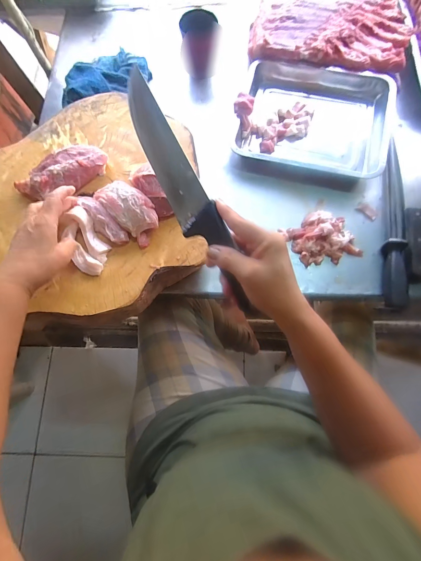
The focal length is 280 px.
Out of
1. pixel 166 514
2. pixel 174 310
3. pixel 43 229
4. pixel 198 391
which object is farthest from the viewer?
pixel 174 310

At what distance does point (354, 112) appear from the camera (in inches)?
23.53

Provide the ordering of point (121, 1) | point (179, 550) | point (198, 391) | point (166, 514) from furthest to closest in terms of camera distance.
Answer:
point (121, 1)
point (198, 391)
point (166, 514)
point (179, 550)

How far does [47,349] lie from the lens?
1.138 metres

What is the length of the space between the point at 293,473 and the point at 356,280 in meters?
0.369

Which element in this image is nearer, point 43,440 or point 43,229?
point 43,229

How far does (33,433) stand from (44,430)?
4.1cm

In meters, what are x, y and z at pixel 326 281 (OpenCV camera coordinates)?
(0.216, 0.001, 0.513)

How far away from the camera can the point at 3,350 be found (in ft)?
1.022

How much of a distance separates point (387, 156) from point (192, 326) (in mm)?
514

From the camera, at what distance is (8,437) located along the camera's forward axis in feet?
3.402

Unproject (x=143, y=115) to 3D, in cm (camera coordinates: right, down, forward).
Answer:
(-7.9, -19.5, 32.5)

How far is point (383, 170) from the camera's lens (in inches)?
21.31

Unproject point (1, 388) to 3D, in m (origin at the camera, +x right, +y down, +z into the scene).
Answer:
(-0.232, 0.120, 0.305)

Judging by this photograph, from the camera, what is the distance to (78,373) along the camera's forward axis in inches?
43.34

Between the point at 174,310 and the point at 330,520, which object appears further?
the point at 174,310

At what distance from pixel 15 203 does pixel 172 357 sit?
0.369 metres

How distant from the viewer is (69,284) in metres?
0.413

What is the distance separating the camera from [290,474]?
0.252 meters

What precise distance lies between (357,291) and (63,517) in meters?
1.221

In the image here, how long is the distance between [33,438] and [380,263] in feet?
4.231

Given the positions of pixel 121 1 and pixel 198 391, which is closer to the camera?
pixel 198 391

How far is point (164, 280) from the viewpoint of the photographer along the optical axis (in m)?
0.456
